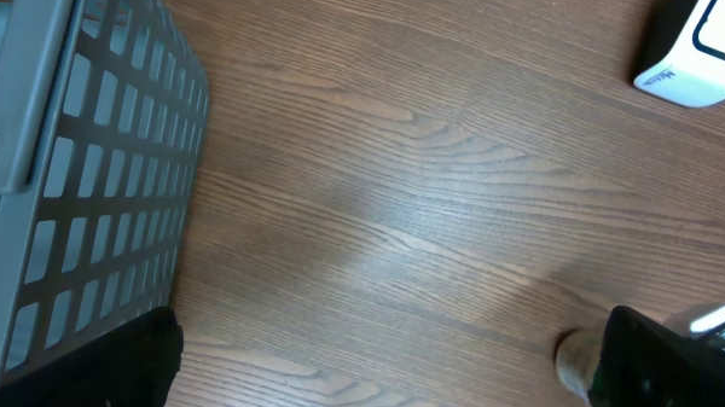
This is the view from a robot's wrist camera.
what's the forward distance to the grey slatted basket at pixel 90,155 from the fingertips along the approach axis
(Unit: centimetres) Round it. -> Something like 10 centimetres.
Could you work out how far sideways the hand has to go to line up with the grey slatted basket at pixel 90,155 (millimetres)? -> Something like 129 millimetres to the left.
